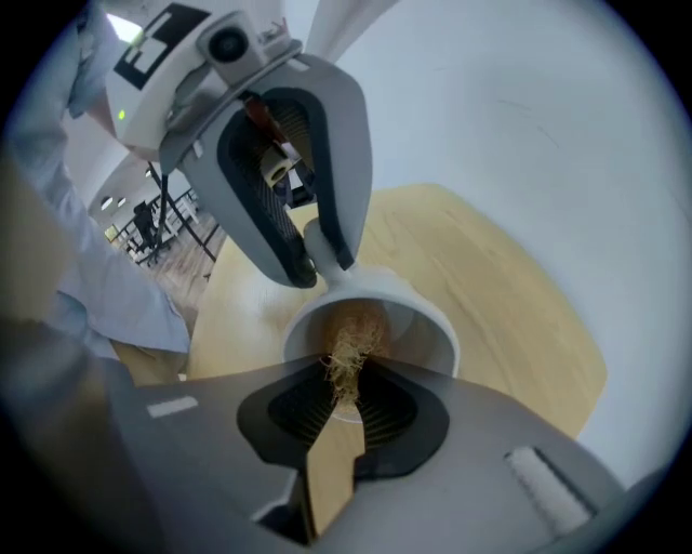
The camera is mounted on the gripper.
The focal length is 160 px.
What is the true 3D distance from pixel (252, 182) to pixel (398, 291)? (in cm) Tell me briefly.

The Euclidean distance from pixel (252, 182) to pixel (398, 291) measures 8.8 centimetres.

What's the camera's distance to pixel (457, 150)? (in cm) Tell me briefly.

Relative to the camera, pixel (457, 150) sits at a depth of 29.8 centimetres.

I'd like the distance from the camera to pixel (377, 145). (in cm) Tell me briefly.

From where the picture was taken, pixel (377, 145) is about 64.8 centimetres away.

